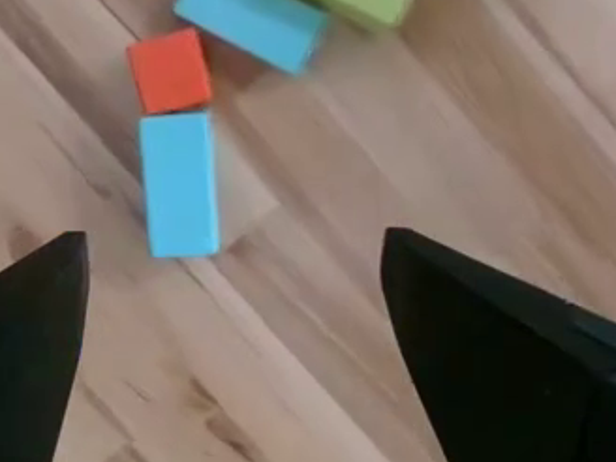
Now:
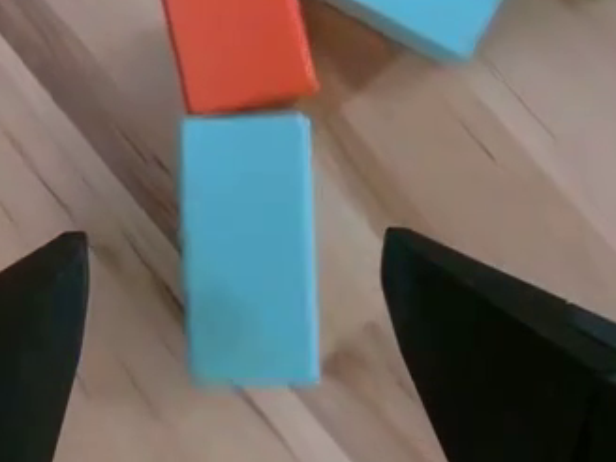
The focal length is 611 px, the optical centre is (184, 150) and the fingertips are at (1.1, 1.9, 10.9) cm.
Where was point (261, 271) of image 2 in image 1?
[184, 196]
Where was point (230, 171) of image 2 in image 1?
[168, 146]
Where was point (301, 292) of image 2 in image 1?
[204, 205]
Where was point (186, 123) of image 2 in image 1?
[142, 119]
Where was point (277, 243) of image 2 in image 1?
[192, 181]
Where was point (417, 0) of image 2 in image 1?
[270, 44]
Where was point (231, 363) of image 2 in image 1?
[173, 248]
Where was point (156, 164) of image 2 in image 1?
[128, 138]
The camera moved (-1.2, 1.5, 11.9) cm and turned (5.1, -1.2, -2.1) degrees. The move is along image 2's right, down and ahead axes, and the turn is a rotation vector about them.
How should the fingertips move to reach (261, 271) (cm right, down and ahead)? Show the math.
In image 1: (184, 196)
Lens distortion: small
With the camera's turn undone = (184, 196) rotated by (-5.1, 1.2, 2.1) degrees = (194, 251)
Parallax in x = 194 − 261 = -67 px
Pixels from centre = 194 − 184 = 10 px
Depth = (focal length × move right − pixels from centre × move ahead) / parallax = (611 × (-1.2) − 10 × 11.9) / (-67) = (-733.2 − 119) / (-67) = -852.2 / (-67) = 12.7 cm
Right of the camera = (x − centre x) × depth / focal length = (261 − 184) × 12.7 / 611 = 1.6 cm
Down from the camera = (y − centre y) × depth / focal length = (271 − 150) × 12.7 / 611 = 2.5 cm
Offset = (right, down, depth) − fingertips = (1.6, 2.5, 12.7) − (1.1, 1.9, 10.9) = (0.5, 0.6, 1.8) cm
Between the fingers? maybe
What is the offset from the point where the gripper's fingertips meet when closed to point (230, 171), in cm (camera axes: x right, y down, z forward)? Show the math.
In image 1: (168, 146)
Lens distortion: small
With the camera's turn undone = (168, 146) rotated by (-5.1, 1.2, 2.1) degrees = (180, 200)
Parallax in x = 180 − 230 = -50 px
Pixels from centre = 180 − 184 = -4 px
Depth = (focal length × move right − pixels from centre × move ahead) / parallax = (611 × (-1.2) − (-4) × 11.9) / (-50) = (-733.2 − (-47.6)) / (-50) = -685.6 / (-50) = 13.7 cm
Right of the camera = (x − centre x) × depth / focal length = (230 − 184) × 13.7 / 611 = 1.0 cm
Down from the camera = (y − centre y) × depth / focal length = (171 − 150) × 13.7 / 611 = 0.5 cm
Offset = (right, down, depth) − fingertips = (1.0, 0.5, 13.7) − (1.1, 1.9, 10.9) = (-0.1, -1.4, 2.8) cm
Between the fingers? no
